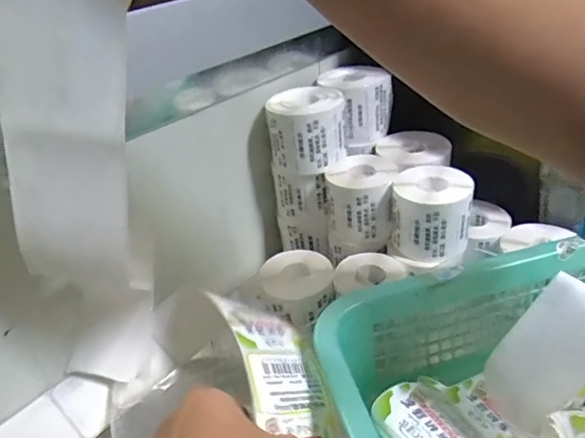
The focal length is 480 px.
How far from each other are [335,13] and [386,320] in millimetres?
226

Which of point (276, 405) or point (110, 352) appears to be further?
point (110, 352)

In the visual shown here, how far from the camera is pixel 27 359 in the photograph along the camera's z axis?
37.9 centimetres

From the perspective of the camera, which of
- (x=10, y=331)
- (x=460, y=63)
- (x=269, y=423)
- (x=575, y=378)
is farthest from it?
(x=10, y=331)

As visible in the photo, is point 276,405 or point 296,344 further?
point 296,344

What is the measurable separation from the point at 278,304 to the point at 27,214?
221 mm

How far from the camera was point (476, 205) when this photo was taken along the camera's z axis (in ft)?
1.60

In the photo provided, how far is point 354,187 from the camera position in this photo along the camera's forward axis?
430mm

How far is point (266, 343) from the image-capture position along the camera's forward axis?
33.5 centimetres

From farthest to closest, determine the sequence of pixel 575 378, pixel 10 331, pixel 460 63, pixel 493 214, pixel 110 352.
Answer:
pixel 493 214 → pixel 110 352 → pixel 10 331 → pixel 575 378 → pixel 460 63

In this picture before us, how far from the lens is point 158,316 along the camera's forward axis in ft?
1.46

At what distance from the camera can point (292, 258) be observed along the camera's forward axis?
44.5cm

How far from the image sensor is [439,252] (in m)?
0.42

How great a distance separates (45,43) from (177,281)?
0.28 meters

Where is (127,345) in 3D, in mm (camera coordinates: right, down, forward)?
(-147, 114, 427)

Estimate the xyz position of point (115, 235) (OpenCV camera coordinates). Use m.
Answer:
(-0.099, 0.009, 0.268)

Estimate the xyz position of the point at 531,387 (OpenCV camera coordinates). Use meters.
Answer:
(0.166, 0.118, 0.333)

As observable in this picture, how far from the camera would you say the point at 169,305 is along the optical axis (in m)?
0.45

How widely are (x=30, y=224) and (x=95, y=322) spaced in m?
0.18

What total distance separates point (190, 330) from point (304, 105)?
0.24 m

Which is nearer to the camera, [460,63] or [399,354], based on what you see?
[460,63]

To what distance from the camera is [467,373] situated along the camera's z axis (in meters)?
0.39

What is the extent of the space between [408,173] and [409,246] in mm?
67
